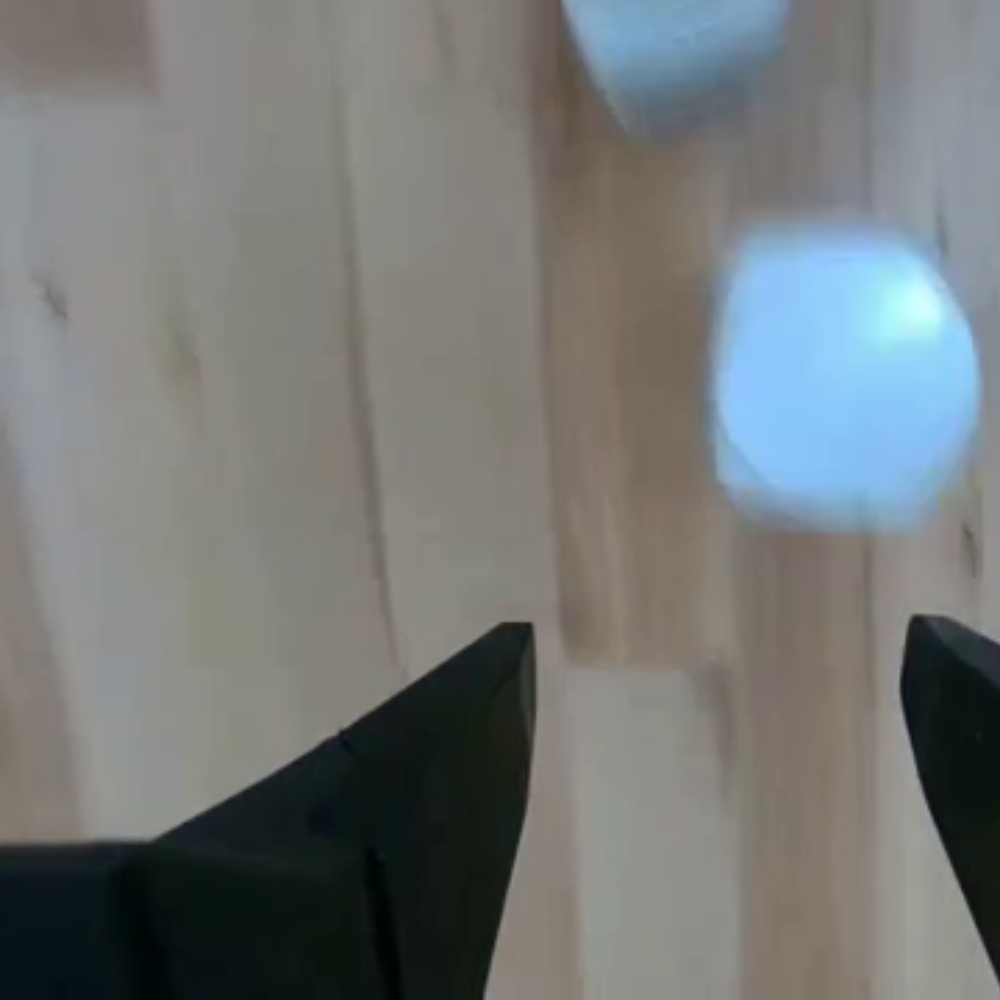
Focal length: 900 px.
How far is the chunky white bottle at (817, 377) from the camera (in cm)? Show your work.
Real size ~ 3.9 cm
Edges: (715, 377), (979, 377)
Apparent size = 979 - 715 = 264 px
Depth = focal length * real size / apparent size = 900 * 3.9 / 264 = 13.3 cm
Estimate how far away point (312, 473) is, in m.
0.23
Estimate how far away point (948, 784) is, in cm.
9.2
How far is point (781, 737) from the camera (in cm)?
23.6
